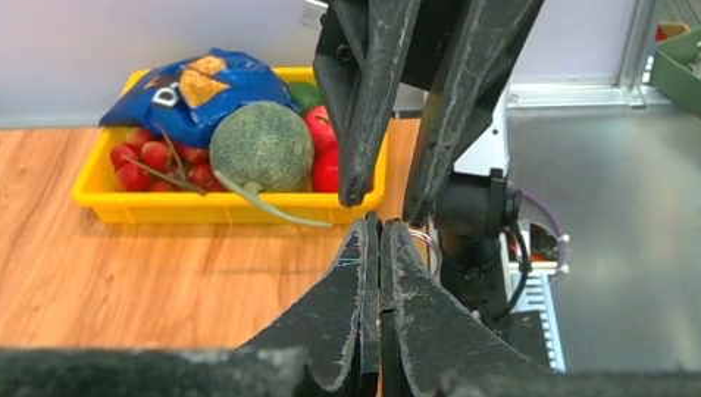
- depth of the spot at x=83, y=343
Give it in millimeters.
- 704 mm
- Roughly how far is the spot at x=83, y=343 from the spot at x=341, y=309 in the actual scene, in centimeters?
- 68.5 cm
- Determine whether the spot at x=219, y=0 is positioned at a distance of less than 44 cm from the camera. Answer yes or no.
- no
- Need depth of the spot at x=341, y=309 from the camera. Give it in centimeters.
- 9.5 cm
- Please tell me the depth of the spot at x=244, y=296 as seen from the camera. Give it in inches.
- 28.5 in
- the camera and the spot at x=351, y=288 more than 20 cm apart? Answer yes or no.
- no
